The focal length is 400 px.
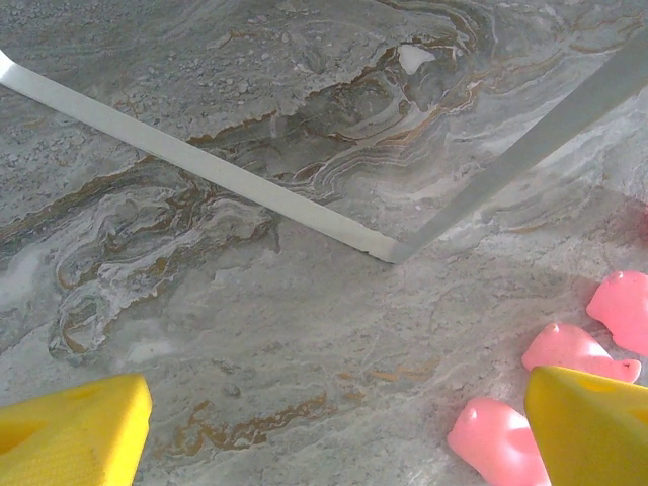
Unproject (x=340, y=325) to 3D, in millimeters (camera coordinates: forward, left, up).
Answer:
(179, -5, -37)

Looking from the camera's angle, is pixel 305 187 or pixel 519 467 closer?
pixel 519 467

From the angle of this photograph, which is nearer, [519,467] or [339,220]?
[519,467]

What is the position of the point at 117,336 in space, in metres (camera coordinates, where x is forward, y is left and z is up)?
(0.163, 0.087, -0.039)

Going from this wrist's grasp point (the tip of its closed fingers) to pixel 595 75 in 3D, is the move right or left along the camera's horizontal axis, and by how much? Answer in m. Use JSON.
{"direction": "right", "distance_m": 0.045}

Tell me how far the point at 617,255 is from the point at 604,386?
0.554 ft

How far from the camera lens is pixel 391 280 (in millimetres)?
188

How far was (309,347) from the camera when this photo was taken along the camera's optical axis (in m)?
0.174

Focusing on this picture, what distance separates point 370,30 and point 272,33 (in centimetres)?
5.5

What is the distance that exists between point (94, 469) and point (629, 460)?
0.304ft

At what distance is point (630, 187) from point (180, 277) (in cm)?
24.6

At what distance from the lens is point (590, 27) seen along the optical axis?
0.820 feet

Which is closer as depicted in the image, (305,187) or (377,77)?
(305,187)

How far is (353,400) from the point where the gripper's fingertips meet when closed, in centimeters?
8.6

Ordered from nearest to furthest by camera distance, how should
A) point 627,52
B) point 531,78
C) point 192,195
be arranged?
point 627,52, point 192,195, point 531,78

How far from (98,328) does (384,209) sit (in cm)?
13.7

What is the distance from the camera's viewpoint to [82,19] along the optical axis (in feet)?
0.644

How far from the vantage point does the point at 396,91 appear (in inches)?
8.46

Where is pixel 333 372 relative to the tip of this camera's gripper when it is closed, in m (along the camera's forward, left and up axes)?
(0.080, -0.001, -0.021)

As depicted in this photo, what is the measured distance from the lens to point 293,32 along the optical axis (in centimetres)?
21.4

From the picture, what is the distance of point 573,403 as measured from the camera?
0.075 m

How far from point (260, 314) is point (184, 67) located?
12.9cm

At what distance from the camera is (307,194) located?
192 mm

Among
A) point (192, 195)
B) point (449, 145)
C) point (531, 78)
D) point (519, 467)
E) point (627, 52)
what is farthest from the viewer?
point (531, 78)

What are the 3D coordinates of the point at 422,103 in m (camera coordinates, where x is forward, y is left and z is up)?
(0.216, -0.051, 0.076)

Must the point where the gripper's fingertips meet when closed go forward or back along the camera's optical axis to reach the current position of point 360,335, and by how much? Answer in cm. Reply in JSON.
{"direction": "forward", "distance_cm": 8.6}

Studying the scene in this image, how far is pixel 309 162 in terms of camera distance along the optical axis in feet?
0.644
